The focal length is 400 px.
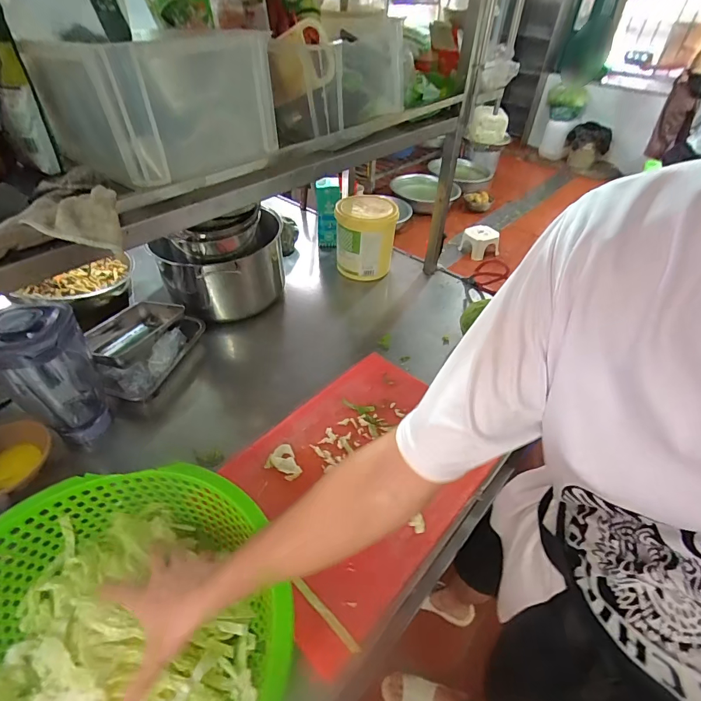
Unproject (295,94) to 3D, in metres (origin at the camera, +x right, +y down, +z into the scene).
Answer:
(-0.106, -0.497, 0.777)

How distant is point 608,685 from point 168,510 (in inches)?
23.14

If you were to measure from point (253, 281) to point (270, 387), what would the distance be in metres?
0.286

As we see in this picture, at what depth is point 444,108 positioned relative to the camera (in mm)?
982

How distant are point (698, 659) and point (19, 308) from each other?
36.96 inches

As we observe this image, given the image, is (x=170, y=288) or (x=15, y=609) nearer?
(x=15, y=609)

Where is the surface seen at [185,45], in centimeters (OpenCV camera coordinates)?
(-23.3, -42.9, 56.3)

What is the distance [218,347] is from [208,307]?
0.384 feet

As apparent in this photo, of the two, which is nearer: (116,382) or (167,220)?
(167,220)

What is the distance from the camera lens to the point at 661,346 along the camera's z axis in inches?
8.97

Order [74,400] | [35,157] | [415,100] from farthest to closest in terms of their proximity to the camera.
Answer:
[415,100]
[74,400]
[35,157]

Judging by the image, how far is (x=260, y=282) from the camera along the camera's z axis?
1.086m

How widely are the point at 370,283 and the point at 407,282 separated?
13.0 cm

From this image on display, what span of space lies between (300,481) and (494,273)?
89.9cm

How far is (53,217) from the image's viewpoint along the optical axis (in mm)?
432

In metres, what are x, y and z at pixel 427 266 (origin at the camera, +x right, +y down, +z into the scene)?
(0.253, -0.278, 1.318)

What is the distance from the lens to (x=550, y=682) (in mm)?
439

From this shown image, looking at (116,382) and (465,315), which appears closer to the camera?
(116,382)

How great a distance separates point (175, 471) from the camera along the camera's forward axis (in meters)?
0.579

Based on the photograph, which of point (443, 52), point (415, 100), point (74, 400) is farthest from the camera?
point (443, 52)

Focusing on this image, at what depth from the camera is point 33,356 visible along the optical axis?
2.010ft

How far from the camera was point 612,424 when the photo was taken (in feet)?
0.849

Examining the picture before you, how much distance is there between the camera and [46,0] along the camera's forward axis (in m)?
0.652
